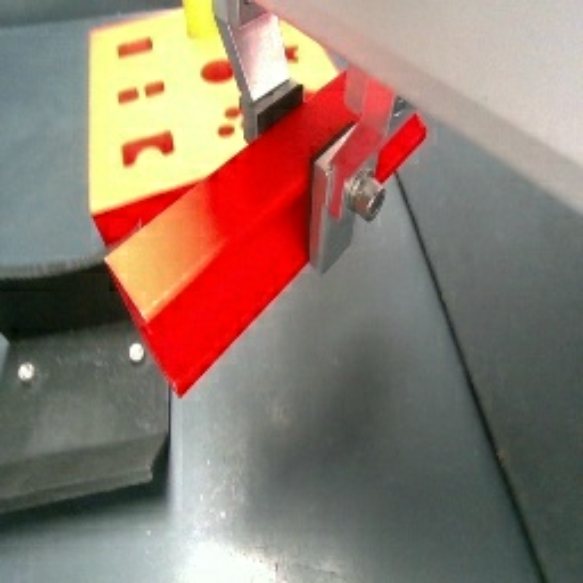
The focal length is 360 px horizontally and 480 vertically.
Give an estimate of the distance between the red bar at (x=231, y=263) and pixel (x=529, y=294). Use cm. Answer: About 20.3 cm.
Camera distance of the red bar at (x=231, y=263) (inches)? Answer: Looks like 4.6 in.
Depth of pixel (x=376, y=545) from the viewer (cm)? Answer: Somewhere near 20.2 cm.
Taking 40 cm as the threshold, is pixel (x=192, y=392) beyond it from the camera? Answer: no
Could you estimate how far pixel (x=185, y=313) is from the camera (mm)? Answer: Its depth is about 111 mm.
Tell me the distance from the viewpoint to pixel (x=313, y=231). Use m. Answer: Maybe 0.137 m.
